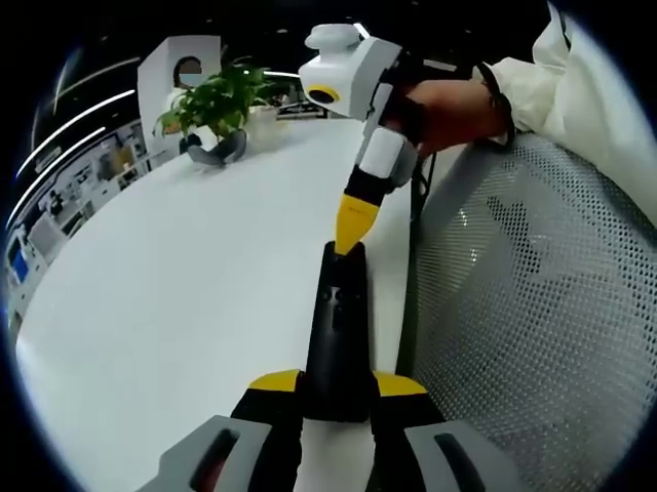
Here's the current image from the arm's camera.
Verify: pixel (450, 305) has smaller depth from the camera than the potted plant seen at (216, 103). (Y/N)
Y.
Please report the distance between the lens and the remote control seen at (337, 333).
121 mm.
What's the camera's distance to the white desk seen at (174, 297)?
170 mm.
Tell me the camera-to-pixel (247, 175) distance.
392 mm.
